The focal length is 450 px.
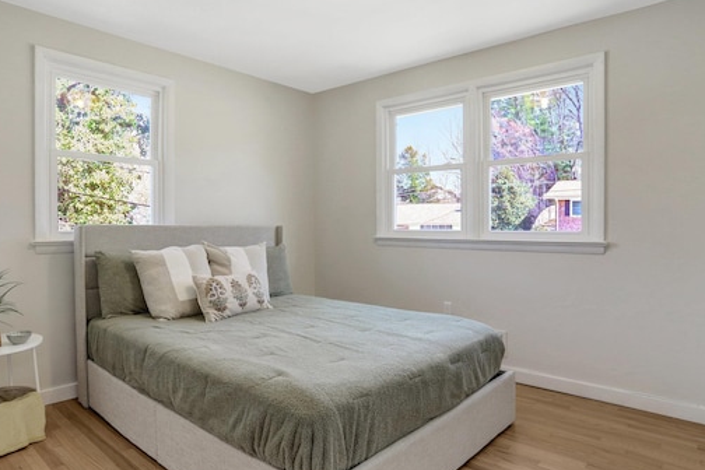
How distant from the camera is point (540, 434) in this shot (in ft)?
8.19

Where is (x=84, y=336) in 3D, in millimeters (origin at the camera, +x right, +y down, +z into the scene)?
(-1683, 637, 2751)

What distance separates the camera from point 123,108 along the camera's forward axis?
3.27 metres

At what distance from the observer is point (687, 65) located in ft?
8.97

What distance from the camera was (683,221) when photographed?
2732 millimetres

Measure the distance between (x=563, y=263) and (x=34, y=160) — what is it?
3513 mm

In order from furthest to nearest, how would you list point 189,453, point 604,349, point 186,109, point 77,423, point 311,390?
point 186,109
point 604,349
point 77,423
point 189,453
point 311,390

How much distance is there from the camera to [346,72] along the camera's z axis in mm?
4007

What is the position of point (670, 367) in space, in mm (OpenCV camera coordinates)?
(1921, 802, 2768)

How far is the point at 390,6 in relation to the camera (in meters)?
2.81

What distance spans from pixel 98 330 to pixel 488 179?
2.91 metres

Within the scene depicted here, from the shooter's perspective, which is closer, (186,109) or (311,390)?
(311,390)

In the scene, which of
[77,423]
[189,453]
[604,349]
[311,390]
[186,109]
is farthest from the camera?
[186,109]

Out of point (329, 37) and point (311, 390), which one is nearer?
point (311, 390)

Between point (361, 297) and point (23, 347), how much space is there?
267 cm

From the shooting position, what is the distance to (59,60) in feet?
9.44

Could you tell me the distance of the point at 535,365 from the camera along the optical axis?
3276 millimetres

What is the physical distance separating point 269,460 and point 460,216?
2621 millimetres

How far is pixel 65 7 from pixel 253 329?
2.28 metres

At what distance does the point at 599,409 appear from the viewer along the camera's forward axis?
2861 mm

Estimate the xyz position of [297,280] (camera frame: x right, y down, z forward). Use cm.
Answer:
(-56, 46, 448)

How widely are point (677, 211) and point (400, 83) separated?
2.29 m

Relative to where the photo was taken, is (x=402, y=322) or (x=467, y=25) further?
(x=467, y=25)
